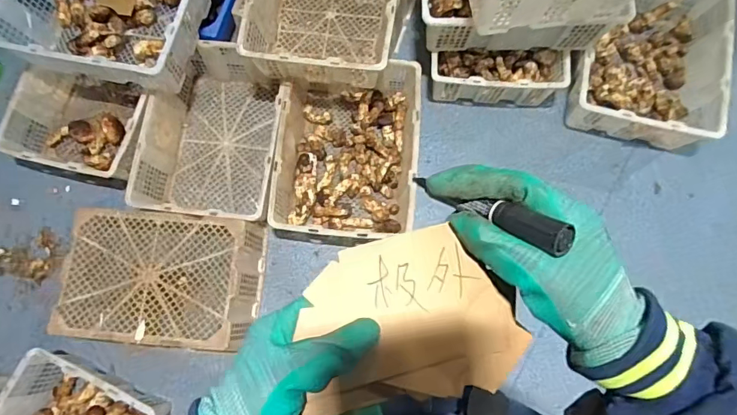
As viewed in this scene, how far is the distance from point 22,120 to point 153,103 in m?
0.352

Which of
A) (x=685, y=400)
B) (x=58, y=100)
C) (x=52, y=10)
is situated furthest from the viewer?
(x=58, y=100)

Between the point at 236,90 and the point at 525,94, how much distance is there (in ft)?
2.664

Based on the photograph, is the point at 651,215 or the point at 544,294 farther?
the point at 651,215

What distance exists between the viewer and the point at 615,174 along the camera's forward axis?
4.192 feet

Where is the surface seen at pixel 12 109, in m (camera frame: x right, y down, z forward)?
(-0.903, -0.248, 1.118)

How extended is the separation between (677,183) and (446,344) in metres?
1.271

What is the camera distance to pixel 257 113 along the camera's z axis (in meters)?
1.282

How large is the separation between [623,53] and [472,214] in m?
1.272

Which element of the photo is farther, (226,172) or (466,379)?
(226,172)

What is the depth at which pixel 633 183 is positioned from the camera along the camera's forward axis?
1.278 meters

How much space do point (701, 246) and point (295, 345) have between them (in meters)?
1.346

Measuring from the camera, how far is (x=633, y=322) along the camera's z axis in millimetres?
272

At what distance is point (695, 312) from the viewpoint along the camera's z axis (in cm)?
122.9

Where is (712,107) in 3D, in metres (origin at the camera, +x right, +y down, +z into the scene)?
(0.878, -0.257, 1.204)

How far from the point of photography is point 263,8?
1.094 m

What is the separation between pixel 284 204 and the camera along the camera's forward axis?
3.904ft

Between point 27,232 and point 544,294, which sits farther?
point 27,232

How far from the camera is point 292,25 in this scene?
3.861 feet

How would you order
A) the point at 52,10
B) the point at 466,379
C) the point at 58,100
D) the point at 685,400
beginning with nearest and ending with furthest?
the point at 685,400 → the point at 466,379 → the point at 52,10 → the point at 58,100

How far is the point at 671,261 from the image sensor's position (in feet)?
4.086

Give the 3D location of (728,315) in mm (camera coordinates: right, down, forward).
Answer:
(923, 275, 1237)

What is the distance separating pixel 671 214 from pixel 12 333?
1.747m
